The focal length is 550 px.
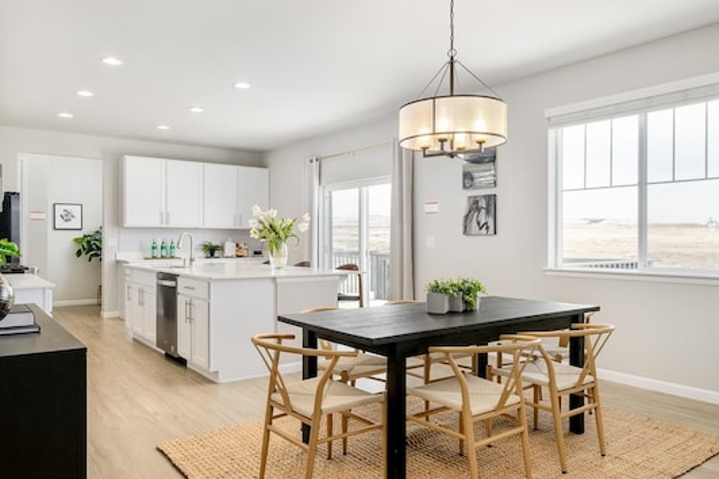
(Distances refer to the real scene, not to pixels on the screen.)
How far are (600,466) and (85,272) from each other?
8862mm

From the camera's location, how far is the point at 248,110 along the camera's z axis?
19.7 ft

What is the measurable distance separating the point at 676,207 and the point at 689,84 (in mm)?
867

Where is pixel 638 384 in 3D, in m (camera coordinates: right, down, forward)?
(2.10, 1.10, 4.19)

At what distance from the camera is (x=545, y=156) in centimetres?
479

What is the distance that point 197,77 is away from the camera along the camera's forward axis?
4.78 meters

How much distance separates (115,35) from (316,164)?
3834mm

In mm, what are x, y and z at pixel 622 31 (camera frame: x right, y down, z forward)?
(1821, -1440, 3878)

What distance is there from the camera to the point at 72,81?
486cm

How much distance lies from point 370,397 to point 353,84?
3.41 m

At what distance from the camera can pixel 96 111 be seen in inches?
235

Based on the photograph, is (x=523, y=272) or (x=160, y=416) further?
(x=523, y=272)

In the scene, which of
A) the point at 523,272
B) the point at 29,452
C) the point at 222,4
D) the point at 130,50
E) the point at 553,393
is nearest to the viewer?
the point at 29,452

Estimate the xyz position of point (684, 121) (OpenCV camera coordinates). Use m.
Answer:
(2.35, -0.86, 4.06)

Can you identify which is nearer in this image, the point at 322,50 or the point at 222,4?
the point at 222,4

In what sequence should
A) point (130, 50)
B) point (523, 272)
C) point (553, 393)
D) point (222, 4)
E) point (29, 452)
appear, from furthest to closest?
point (523, 272) → point (130, 50) → point (222, 4) → point (553, 393) → point (29, 452)

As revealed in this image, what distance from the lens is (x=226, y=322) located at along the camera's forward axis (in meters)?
4.28

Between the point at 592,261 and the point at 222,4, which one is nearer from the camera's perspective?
the point at 222,4

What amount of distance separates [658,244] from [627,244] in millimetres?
248

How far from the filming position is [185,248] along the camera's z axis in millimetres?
8043

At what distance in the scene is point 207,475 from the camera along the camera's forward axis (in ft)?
8.23

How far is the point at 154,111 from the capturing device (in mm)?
6000

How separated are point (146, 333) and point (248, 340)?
1.69m
